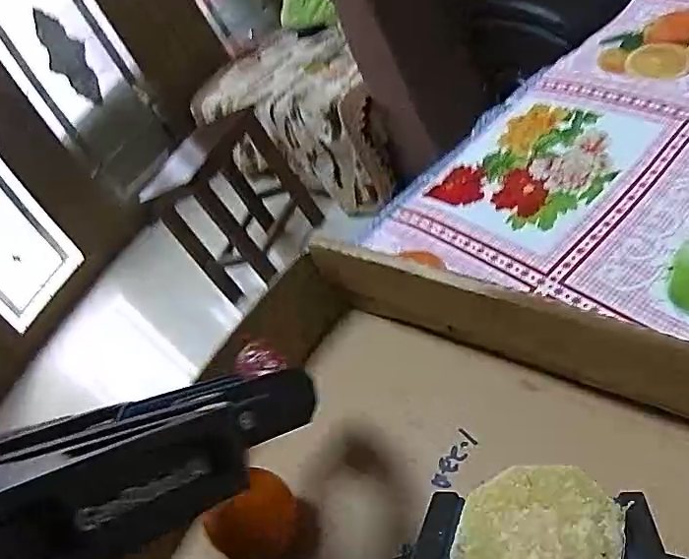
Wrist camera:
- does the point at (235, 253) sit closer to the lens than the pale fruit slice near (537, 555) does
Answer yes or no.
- No.
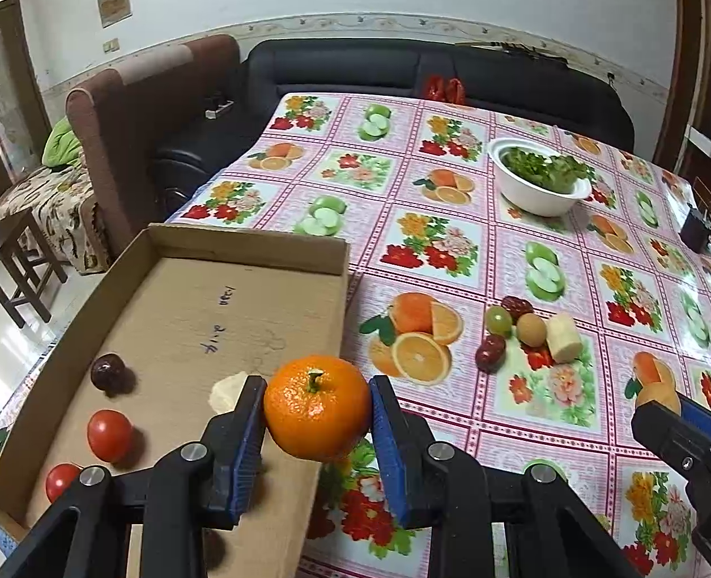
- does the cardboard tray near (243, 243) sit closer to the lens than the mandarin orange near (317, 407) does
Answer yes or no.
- No.
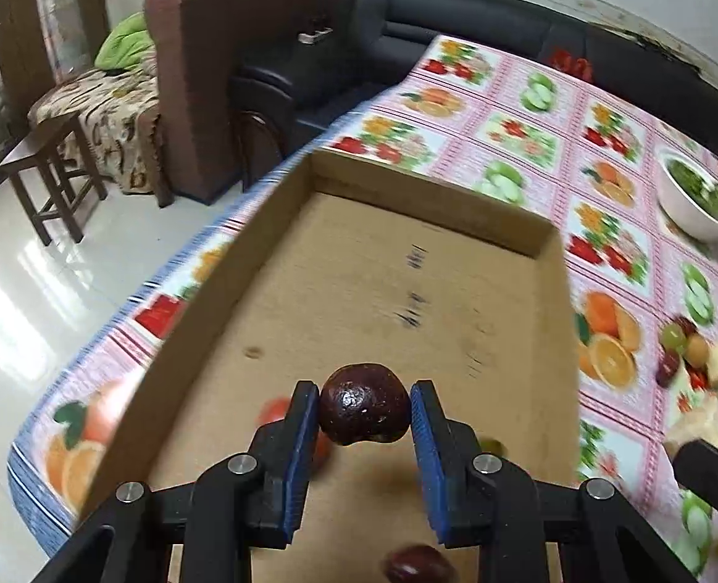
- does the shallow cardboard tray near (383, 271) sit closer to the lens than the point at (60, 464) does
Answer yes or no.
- No.
